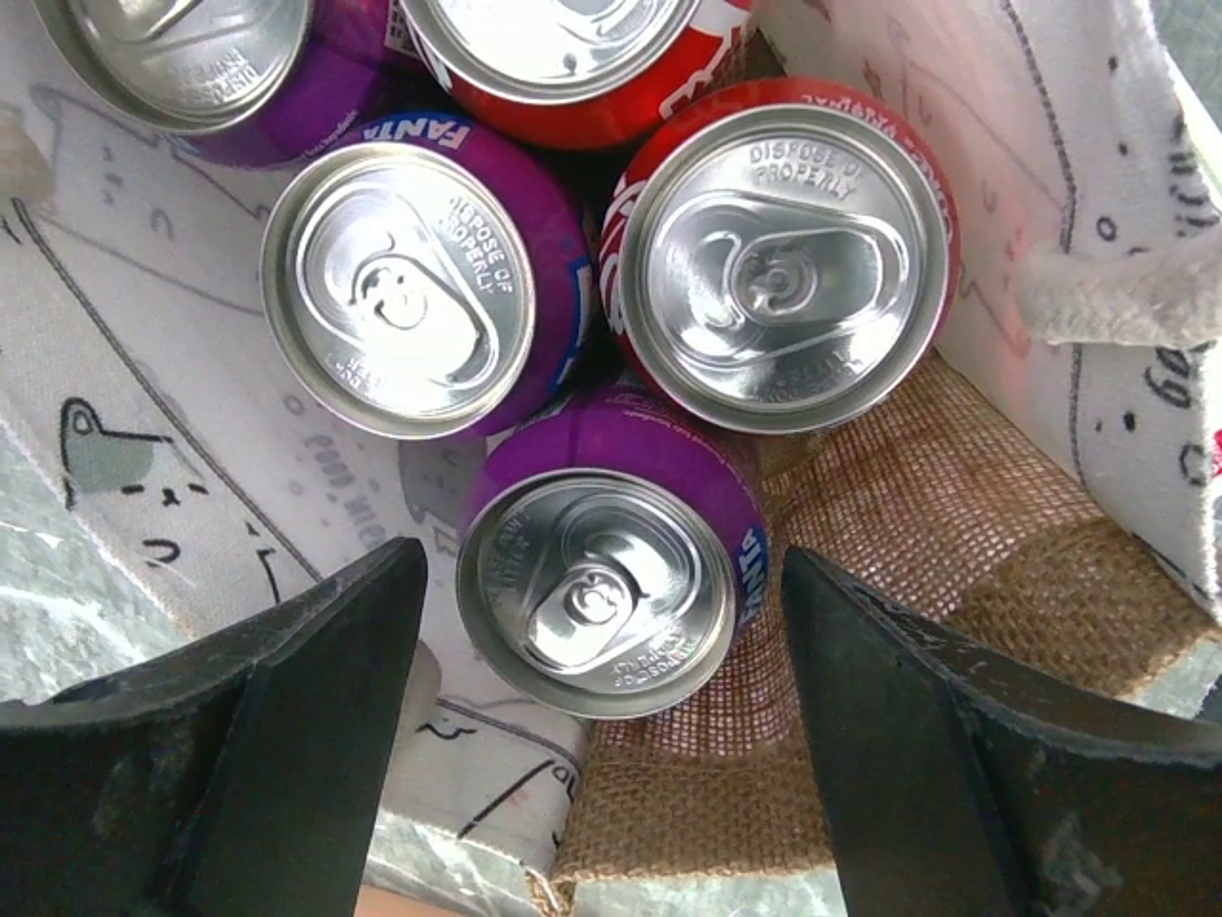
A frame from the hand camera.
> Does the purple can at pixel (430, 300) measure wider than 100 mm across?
no
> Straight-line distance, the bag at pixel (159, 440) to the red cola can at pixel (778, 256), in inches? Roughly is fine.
about 4 in
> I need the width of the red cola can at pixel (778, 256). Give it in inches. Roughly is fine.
about 2 in
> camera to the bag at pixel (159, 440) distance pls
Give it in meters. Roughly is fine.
about 0.13 m
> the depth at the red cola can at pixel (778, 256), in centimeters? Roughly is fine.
about 12 cm
